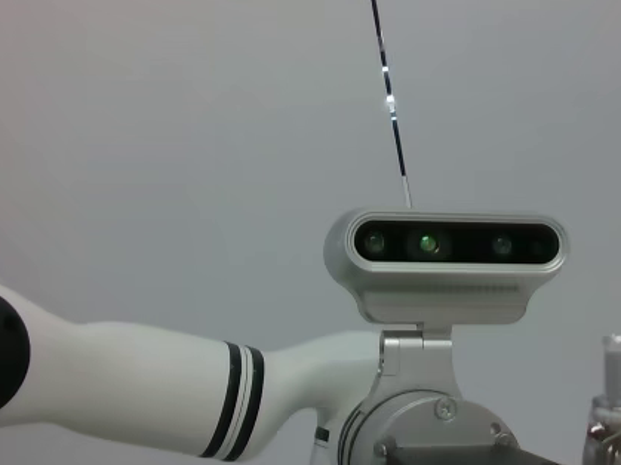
Query: What's the camera's distance to the point at (x=231, y=339)?
Result: 0.782 metres
Query: Report the depth value at the point at (x=143, y=464).
Result: 0.791 metres
Query: Please report the distance between the lens and the point at (x=46, y=285).
Result: 0.794 metres
Query: Depth of the point at (x=334, y=172) from the viewer?
Result: 0.778 metres
